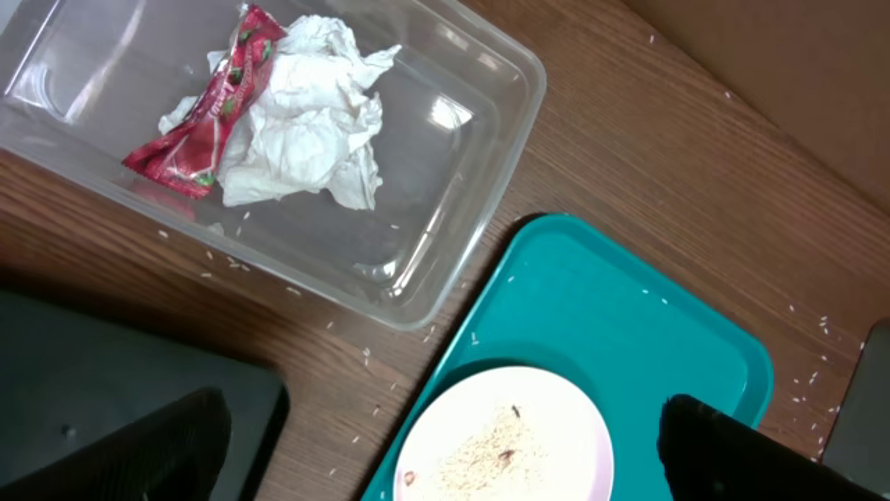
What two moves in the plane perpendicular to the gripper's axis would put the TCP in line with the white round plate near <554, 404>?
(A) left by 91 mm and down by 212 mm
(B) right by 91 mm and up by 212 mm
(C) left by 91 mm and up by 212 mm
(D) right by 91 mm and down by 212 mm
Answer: (D)
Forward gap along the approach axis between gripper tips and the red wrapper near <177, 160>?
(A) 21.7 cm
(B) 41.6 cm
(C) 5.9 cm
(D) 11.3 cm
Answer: (A)
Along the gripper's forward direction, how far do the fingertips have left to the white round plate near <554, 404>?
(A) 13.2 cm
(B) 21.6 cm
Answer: (B)
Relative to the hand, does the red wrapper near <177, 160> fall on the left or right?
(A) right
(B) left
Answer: (B)
